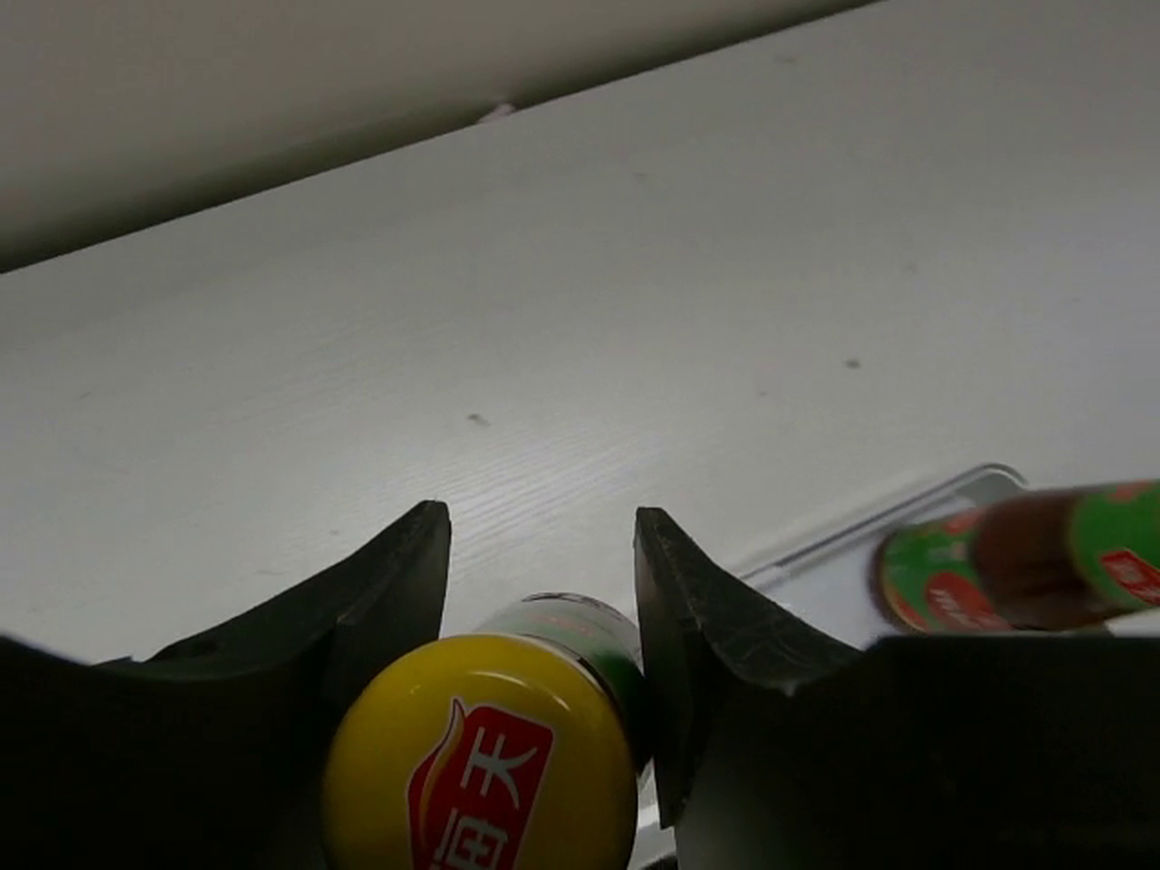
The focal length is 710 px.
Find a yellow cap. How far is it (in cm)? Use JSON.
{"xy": [481, 753], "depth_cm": 7.5}
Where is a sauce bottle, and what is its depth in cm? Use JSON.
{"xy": [1057, 560], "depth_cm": 23.6}
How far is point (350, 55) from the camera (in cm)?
36.4
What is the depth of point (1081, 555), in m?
0.23
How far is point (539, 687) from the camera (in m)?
0.08
